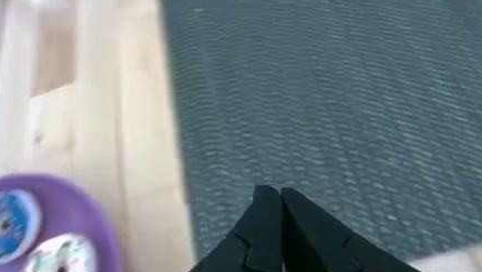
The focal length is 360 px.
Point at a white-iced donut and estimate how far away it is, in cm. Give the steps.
Pixel: (62, 259)
Opposite edges: (27, 259), (95, 254)
Apparent size = √((95 − 27)² + (259 − 254)²) = 68 px
True size ≈ 4.3 cm
Distance = focal length × true size / apparent size = 360 × 4.3 / 68 = 22.8 cm
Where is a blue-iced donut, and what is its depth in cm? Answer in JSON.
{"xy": [8, 218], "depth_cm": 24.6}
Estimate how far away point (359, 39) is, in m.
0.271
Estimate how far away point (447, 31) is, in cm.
25.7
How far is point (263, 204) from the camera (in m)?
0.093
